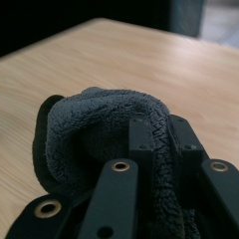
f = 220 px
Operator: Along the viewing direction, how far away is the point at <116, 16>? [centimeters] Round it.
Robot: 102 centimeters.
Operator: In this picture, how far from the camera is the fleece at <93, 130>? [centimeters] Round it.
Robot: 12 centimeters.
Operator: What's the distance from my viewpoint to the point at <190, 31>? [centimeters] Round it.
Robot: 165 centimeters.
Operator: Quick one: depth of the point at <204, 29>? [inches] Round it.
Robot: 79 inches.
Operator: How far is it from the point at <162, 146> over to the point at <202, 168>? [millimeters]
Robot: 25 millimeters.
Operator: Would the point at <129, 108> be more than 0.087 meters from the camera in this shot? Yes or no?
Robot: Yes.
